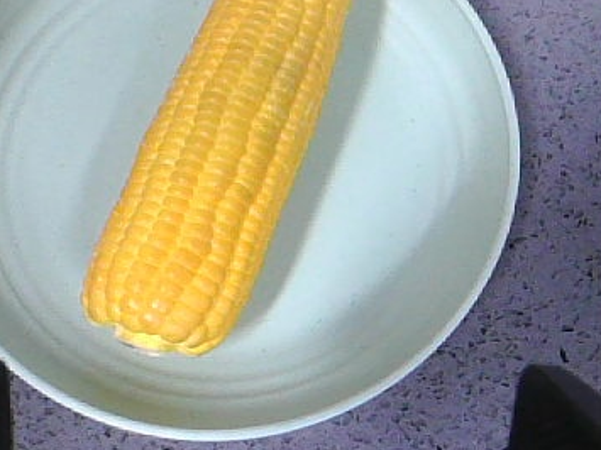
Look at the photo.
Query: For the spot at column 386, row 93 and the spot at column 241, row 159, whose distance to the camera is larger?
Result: the spot at column 386, row 93
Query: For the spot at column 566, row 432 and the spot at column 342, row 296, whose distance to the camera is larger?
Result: the spot at column 342, row 296
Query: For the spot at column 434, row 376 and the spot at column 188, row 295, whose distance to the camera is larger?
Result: the spot at column 434, row 376
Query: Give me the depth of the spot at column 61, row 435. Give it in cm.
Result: 26.5 cm
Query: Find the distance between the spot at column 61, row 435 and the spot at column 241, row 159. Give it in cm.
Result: 10.5 cm
